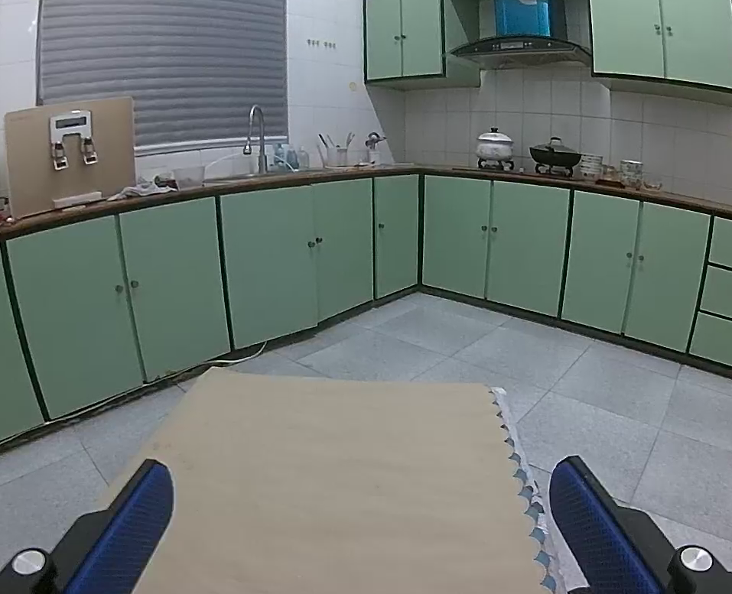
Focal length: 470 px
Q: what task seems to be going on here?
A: none yet, the gripper is just open and empty
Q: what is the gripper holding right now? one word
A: nothing
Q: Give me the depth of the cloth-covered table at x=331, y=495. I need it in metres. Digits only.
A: 0.55
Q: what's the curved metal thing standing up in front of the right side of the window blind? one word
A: faucet
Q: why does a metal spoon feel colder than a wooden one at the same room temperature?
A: metal conducts heat away from your hand faster than wood does.
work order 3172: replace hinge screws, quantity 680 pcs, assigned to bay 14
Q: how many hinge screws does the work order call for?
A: it calls for 680 pcs of hinge screws.
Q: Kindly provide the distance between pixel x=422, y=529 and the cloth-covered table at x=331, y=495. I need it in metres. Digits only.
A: 0.13
